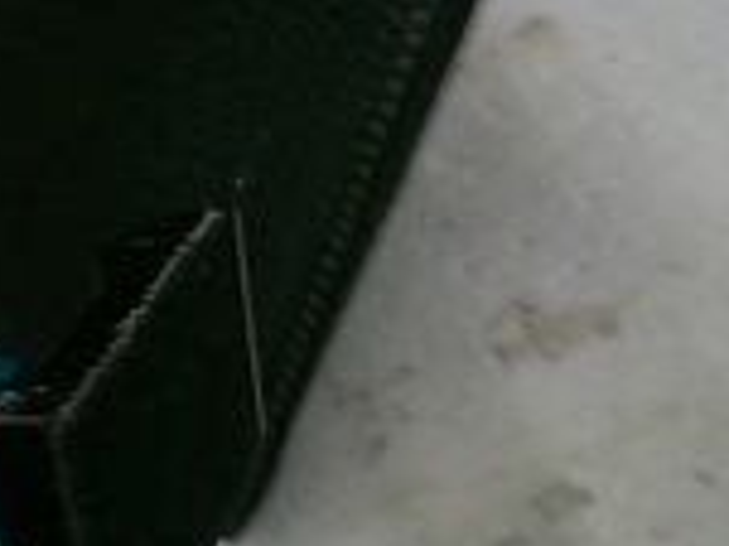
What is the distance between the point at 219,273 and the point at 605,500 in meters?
0.072

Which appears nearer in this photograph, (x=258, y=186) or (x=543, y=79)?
(x=258, y=186)

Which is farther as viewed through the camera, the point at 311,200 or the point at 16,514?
the point at 311,200

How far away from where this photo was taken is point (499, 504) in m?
0.151

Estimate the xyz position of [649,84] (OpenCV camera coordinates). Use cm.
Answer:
(5.5, -3.6, 19.7)

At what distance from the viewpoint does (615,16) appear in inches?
8.33

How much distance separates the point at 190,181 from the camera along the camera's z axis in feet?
0.519

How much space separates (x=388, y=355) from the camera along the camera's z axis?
0.573 ft

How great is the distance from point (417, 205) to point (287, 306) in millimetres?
53

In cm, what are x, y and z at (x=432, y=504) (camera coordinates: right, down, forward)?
(1.0, 3.4, 15.4)

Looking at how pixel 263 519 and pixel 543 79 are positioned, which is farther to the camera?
pixel 543 79

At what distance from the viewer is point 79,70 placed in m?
0.171

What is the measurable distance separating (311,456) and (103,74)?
0.066 meters

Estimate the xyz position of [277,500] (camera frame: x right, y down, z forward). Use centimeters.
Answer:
(-1.3, 3.5, 16.4)

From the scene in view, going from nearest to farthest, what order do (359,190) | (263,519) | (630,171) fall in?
1. (359,190)
2. (263,519)
3. (630,171)

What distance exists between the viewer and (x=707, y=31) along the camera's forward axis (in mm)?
201

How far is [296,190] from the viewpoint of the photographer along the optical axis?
0.481ft

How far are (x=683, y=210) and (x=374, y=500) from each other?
0.235 feet

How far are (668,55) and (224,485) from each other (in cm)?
13.7

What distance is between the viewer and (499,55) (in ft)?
0.704

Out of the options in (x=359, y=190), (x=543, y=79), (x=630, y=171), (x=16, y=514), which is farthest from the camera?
(x=543, y=79)

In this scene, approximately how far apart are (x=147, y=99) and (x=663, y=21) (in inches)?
4.12

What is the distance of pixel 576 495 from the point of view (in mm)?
148
